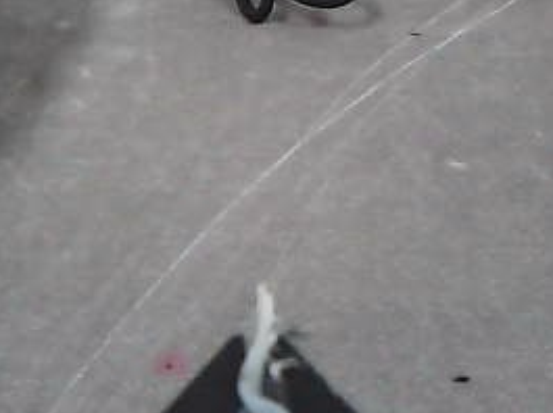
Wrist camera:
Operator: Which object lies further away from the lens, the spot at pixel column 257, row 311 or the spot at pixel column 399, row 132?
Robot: spot at pixel column 399, row 132
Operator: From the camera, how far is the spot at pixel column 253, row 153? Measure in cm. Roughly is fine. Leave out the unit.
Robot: 39
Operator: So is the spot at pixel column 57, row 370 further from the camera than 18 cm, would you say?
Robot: yes
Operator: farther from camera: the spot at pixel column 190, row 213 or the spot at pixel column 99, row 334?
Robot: spot at pixel column 190, row 213
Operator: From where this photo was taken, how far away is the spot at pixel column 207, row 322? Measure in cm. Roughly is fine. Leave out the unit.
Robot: 31
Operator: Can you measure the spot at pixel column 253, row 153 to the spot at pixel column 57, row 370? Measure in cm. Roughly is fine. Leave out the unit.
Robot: 14
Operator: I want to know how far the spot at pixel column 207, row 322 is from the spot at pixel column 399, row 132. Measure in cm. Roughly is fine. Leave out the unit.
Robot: 14
